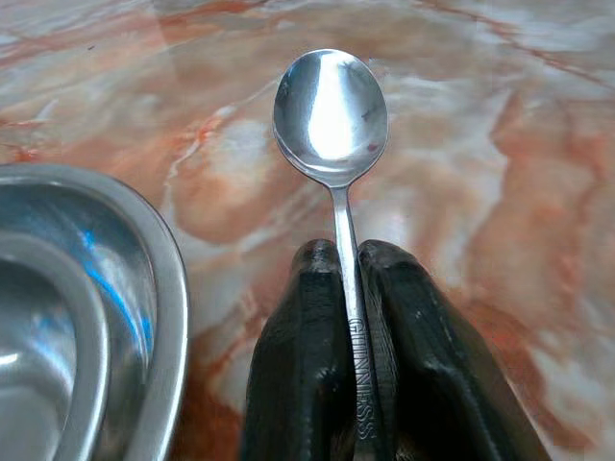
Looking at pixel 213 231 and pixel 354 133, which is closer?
pixel 354 133

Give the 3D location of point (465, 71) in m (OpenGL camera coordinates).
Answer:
(0.105, 0.102, -0.258)

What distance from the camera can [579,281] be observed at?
5.58 inches

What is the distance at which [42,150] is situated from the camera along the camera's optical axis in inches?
9.44

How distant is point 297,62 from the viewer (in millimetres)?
144

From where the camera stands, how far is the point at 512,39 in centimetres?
28.5

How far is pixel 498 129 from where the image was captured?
0.210 meters

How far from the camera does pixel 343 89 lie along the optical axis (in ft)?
0.466

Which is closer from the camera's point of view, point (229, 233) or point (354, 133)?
point (354, 133)

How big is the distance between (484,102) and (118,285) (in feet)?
0.713

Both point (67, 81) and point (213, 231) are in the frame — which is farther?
point (67, 81)

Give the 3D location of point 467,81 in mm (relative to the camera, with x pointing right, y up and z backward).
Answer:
(102, 92, -248)

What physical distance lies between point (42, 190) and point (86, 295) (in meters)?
0.051

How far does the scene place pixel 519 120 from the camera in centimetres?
21.4

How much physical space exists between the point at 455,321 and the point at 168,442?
61 millimetres

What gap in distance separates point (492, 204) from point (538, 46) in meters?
0.175

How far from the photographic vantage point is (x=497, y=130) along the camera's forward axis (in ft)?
0.687
